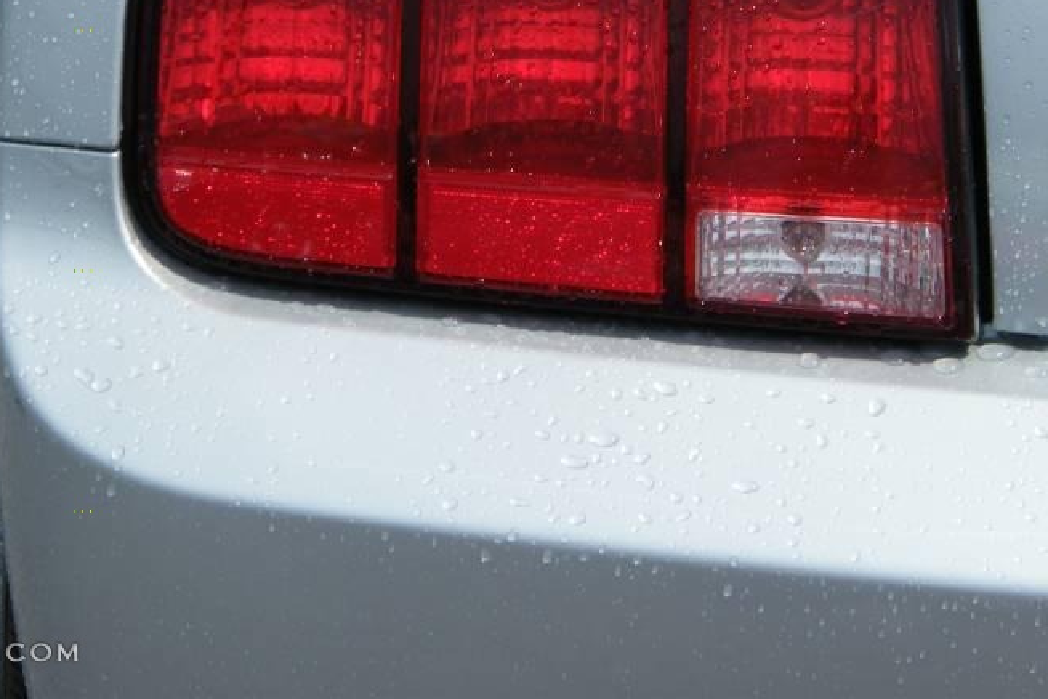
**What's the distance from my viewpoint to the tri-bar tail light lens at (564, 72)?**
About 159.6 centimeters.

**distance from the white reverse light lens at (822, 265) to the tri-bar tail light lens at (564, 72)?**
About 15.0 centimeters.

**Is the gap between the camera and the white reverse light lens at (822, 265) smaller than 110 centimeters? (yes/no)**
No.

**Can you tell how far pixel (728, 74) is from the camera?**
About 158.4 centimeters.

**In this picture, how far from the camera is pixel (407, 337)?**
About 159.0 centimeters.

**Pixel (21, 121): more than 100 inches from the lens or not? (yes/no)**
No.

